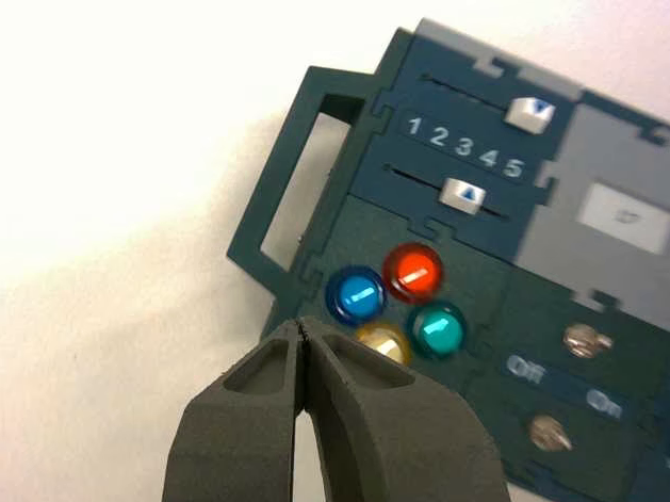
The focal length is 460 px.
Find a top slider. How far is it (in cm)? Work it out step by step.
Position in the image: (528, 113)
Opposite edges: (509, 105), (549, 122)
Apparent span = √((549 − 509)² + (122 − 105)²) = 43 px
True span ≈ 2.3 cm
Depth = focal length × true span / apparent span = 460 × 2.3 / 43 = 24.6 cm
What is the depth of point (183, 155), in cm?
34.5
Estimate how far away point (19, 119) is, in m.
0.34
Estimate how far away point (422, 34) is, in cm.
25.6
